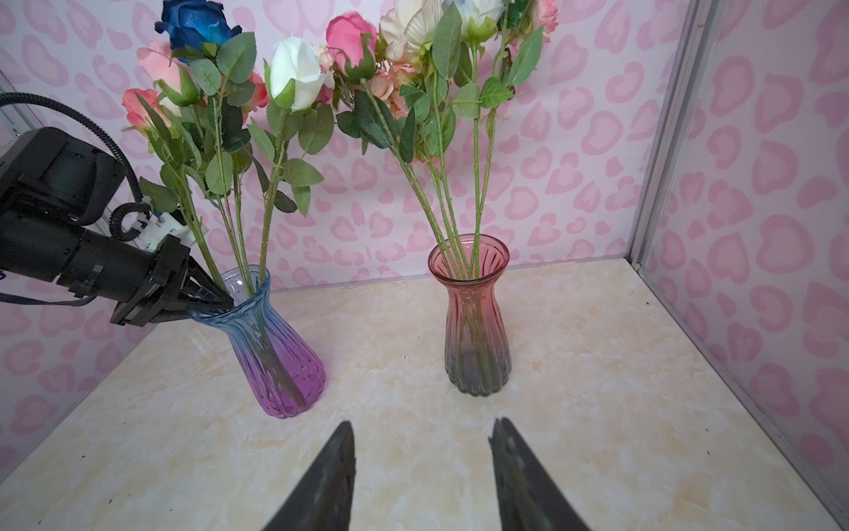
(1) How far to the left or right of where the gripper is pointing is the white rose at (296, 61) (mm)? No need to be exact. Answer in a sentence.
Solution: The left/right displacement of the white rose at (296, 61) relative to the tool tip is 103 mm left.
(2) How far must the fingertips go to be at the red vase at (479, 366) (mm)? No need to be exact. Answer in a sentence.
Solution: The red vase at (479, 366) lies roughly 340 mm from the fingertips.
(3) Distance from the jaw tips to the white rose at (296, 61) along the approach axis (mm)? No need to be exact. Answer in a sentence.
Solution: Moving straight along its axis, the tool tip reaches the level of the white rose at (296, 61) after 239 mm.
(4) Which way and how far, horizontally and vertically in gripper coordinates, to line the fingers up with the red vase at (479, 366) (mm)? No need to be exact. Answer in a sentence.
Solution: It's 84 mm right and 215 mm down in the gripper's frame.
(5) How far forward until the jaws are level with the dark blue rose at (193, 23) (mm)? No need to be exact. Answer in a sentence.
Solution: Along the tool axis, the dark blue rose at (193, 23) sits beyond the tool tip by 254 mm.
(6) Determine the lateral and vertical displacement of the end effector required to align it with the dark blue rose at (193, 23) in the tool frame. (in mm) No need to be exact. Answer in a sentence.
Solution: For the TCP to aim directly at the dark blue rose at (193, 23), the required in-plane correction is 192 mm left and 148 mm up.
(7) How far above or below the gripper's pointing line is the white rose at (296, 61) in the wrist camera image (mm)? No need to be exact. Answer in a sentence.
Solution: In the gripper frame, the vertical correction needed to align with the white rose at (296, 61) is 120 mm up.
